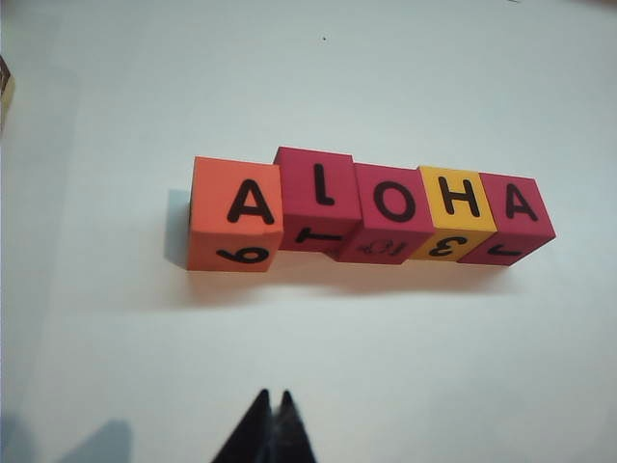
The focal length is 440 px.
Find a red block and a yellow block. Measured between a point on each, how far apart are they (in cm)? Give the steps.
Red block: at (318, 178), depth ~ 27.8 cm
Yellow block: at (459, 206), depth ~ 30.3 cm
Difference in the image plane ~ 9.9 cm
Depth difference = 30.3 - 27.8 = 2.5 cm
Distance = sqrt(difference in the image plane**2 + depth difference**2) = sqrt(9.9**2 + 2.5**2) = 10.2 cm
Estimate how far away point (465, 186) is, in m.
0.314
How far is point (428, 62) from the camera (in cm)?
45.9
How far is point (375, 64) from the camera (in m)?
0.433
